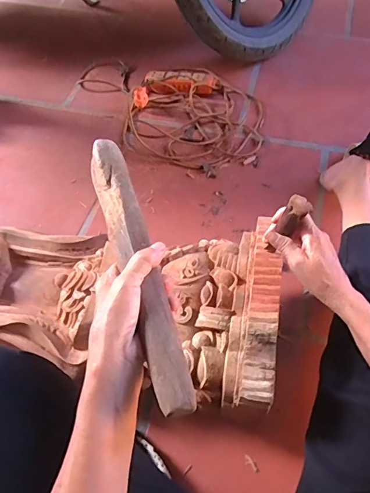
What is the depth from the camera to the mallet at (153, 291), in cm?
41.0
